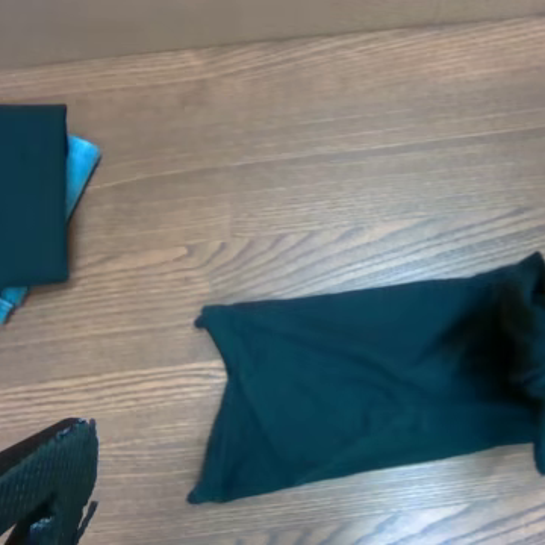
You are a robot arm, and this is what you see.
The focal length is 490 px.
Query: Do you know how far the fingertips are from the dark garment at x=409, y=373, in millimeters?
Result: That's about 391 millimetres.
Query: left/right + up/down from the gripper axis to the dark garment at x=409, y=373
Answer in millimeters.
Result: Move 74 millimetres to the right and 222 millimetres down.
